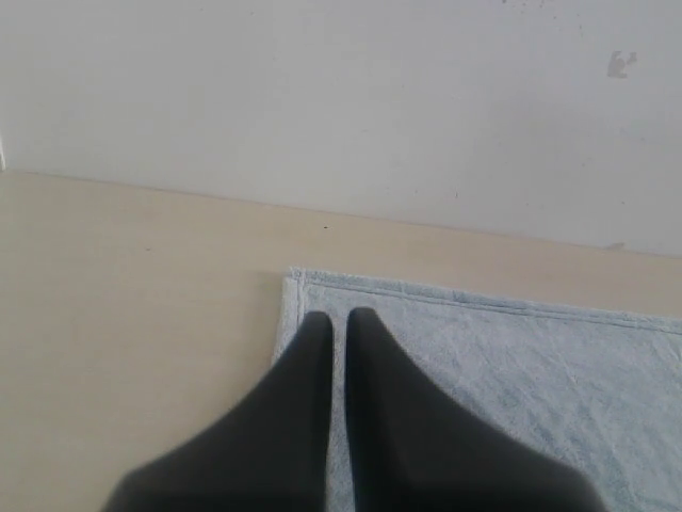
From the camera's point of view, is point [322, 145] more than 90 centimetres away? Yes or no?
no
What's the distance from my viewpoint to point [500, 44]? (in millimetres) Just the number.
587
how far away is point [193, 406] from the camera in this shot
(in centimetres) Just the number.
36.5
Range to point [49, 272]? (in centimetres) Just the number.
48.9
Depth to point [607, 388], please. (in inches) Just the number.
17.2
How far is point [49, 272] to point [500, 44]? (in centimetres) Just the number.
51.9
